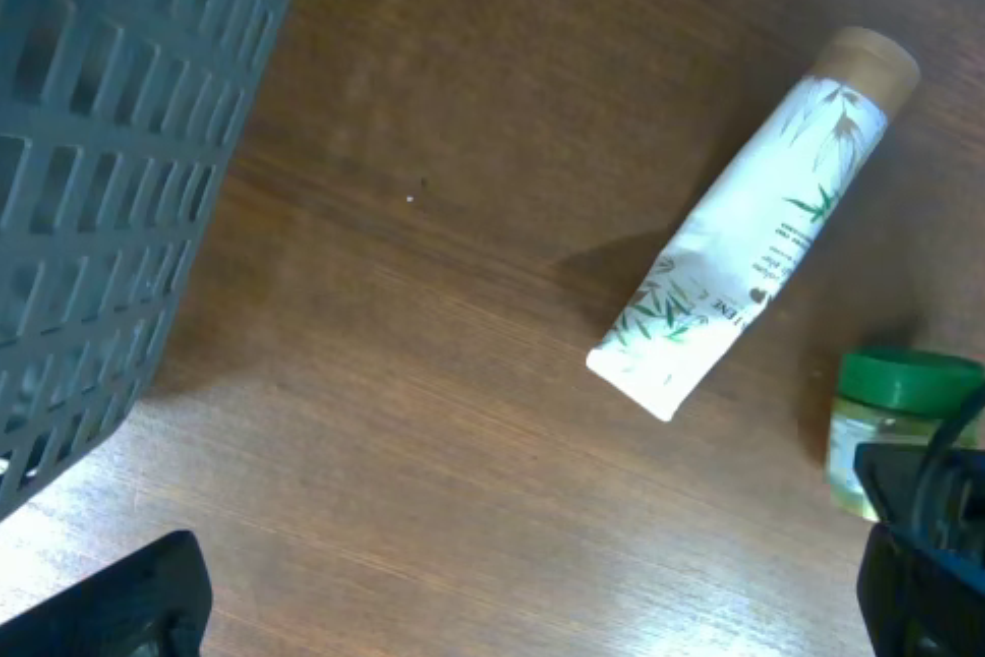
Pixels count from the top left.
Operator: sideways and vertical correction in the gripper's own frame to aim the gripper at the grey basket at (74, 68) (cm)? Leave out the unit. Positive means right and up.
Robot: -12.6, 5.8
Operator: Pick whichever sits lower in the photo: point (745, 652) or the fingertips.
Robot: point (745, 652)
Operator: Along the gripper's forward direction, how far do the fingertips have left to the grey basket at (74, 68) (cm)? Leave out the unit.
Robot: 12.0
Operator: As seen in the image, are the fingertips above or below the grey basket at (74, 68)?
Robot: below
